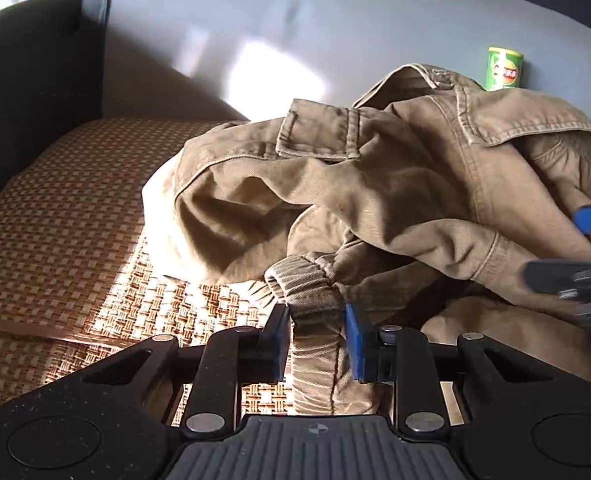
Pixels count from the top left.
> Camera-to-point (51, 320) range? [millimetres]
approximately 283 millimeters
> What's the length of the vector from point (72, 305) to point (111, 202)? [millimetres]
approximately 157 millimeters
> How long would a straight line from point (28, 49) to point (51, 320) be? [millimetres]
approximately 460 millimeters
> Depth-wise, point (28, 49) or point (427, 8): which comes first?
point (28, 49)
